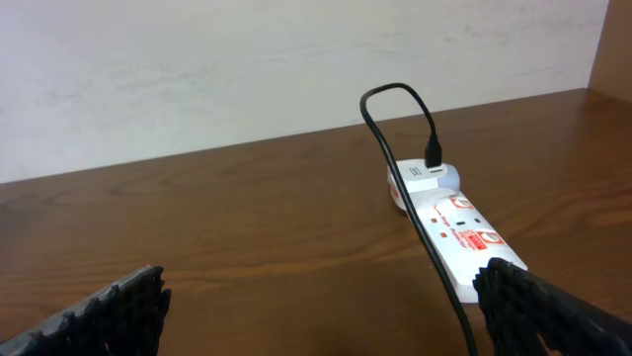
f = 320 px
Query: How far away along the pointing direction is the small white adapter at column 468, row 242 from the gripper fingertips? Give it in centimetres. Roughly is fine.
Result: 17
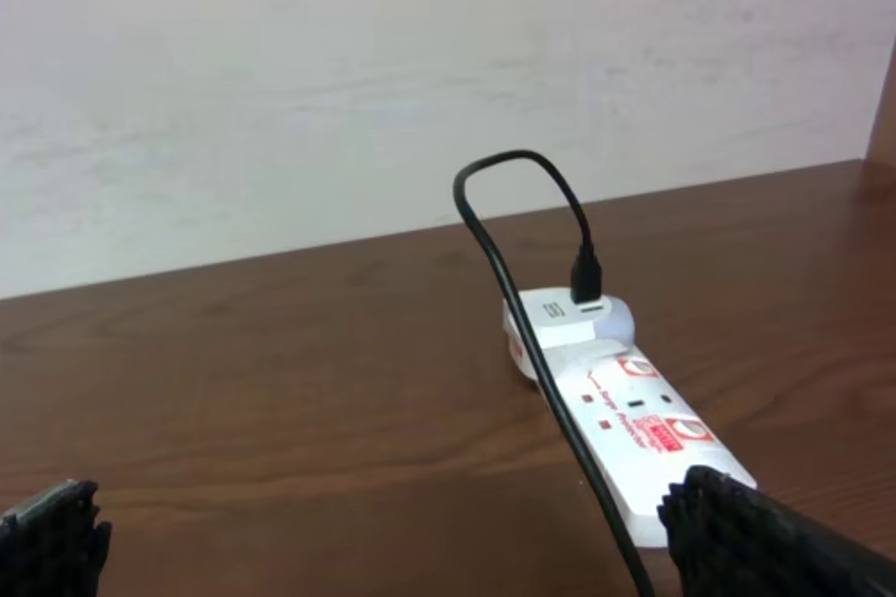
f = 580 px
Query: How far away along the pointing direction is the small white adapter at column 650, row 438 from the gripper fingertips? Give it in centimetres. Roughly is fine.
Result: 17
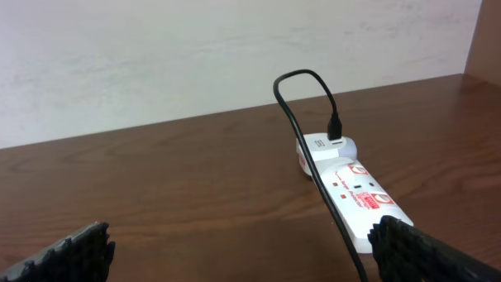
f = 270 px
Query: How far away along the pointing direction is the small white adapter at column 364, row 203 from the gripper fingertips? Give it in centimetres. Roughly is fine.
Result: 17
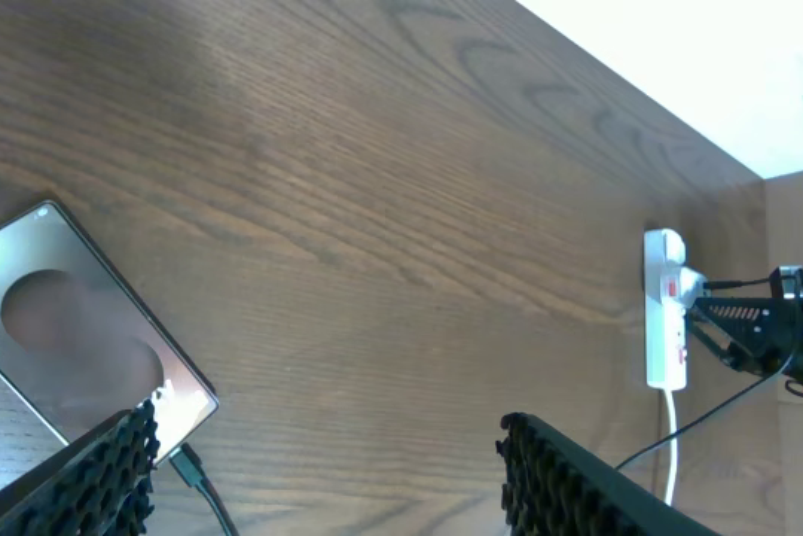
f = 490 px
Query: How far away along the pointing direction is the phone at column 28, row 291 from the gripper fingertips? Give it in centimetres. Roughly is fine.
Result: 16
